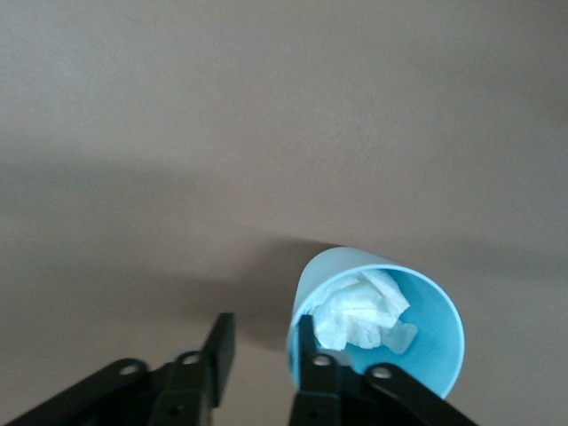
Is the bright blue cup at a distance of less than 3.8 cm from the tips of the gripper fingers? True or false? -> false
